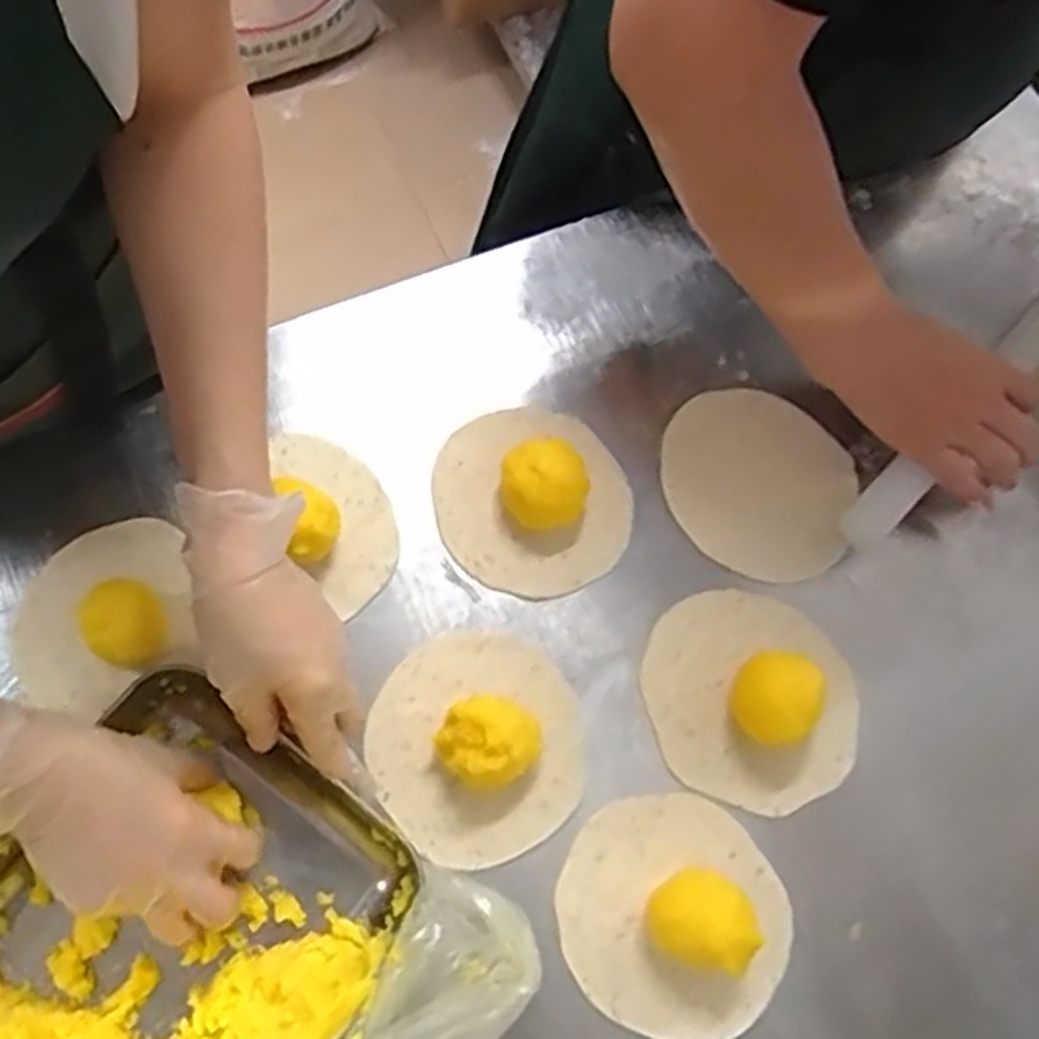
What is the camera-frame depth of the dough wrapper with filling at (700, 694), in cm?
52.6
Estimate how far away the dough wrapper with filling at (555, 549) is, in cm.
56.7
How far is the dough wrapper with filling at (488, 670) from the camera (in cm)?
51.5
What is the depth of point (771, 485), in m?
0.585
